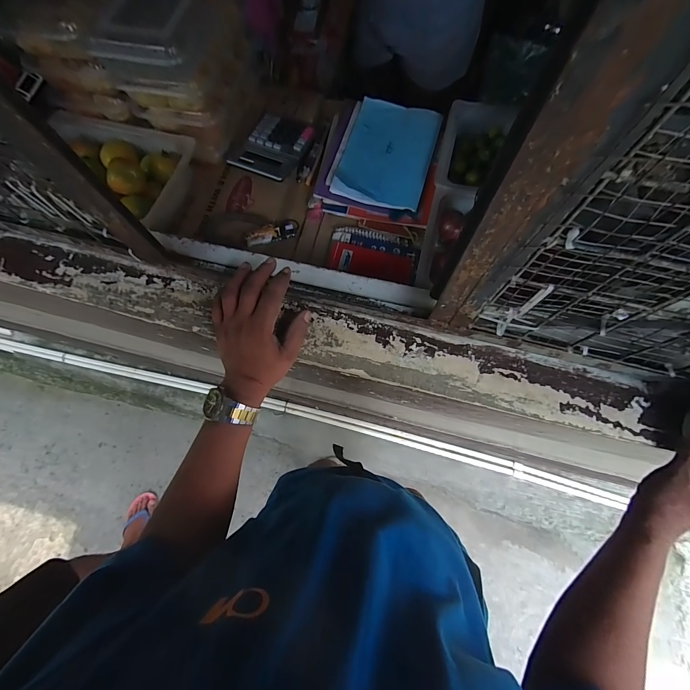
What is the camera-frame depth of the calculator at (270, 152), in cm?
57.7
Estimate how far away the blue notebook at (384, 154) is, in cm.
55.4
